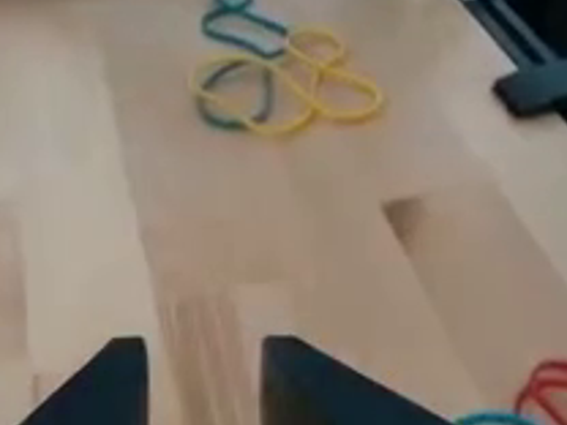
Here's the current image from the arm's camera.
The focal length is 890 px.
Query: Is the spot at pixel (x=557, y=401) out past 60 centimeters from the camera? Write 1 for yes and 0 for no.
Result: 0
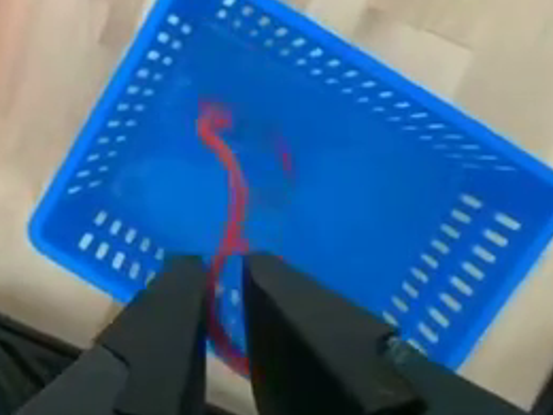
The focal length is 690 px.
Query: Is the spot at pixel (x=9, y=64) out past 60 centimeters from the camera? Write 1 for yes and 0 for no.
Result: 0
